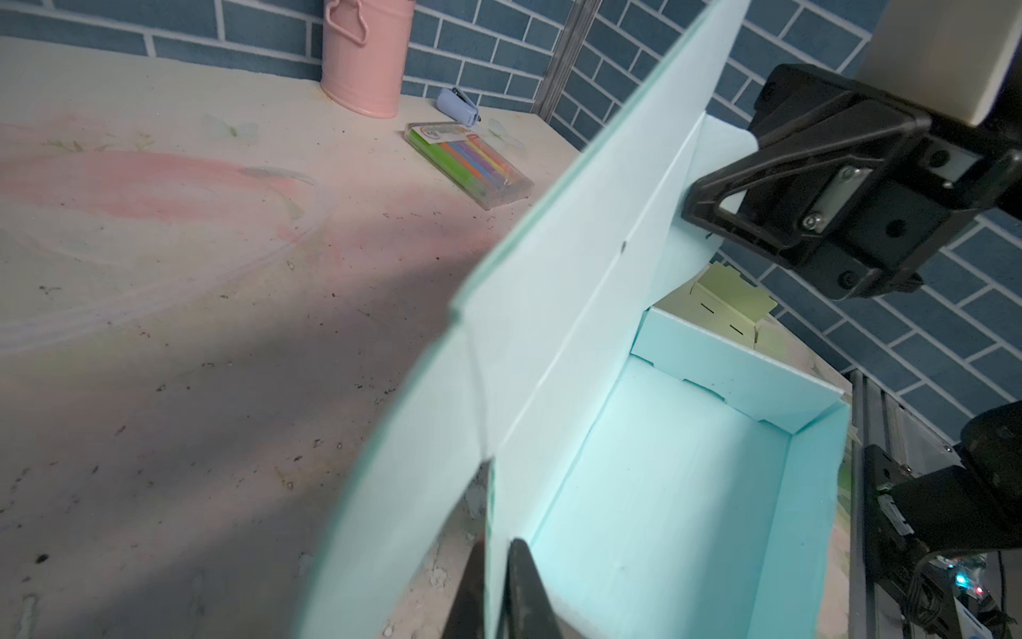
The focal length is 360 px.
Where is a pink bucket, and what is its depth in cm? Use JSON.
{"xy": [367, 27], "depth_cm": 38.1}
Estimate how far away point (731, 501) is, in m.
0.209
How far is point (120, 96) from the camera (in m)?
0.294
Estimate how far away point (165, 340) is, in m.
0.193
